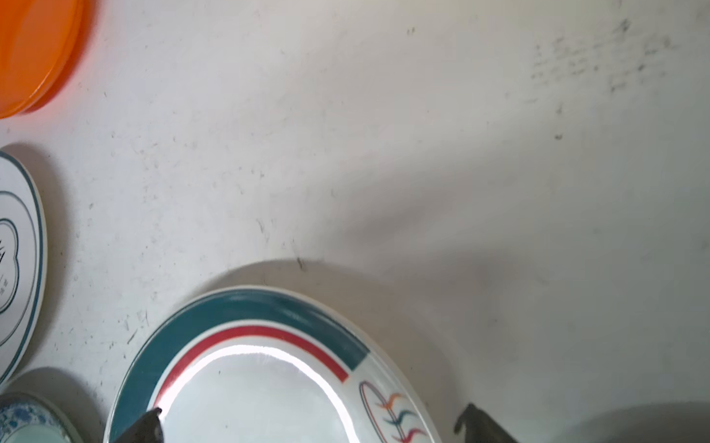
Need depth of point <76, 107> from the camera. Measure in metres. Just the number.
0.231

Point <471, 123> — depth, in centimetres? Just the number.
15.9

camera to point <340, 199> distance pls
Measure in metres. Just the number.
0.168

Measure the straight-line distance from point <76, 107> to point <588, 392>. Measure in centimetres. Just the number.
34.8

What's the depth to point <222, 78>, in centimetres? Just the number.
20.0

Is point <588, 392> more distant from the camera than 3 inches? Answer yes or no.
Yes.

